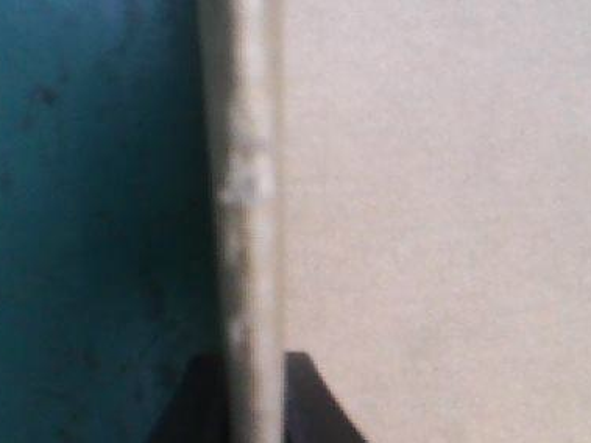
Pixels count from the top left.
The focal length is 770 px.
| the surface at (x=80, y=133) observed depth | 157 mm |
| depth reading for the surface at (x=414, y=279) | 164 mm |
| the surface at (x=139, y=7) distance from the surface at (x=80, y=133) | 29 mm |
| the surface at (x=509, y=17) range from camera | 155 mm |
| the surface at (x=170, y=312) depth (from camera) | 170 mm |
| the surface at (x=470, y=186) z-depth | 162 mm |
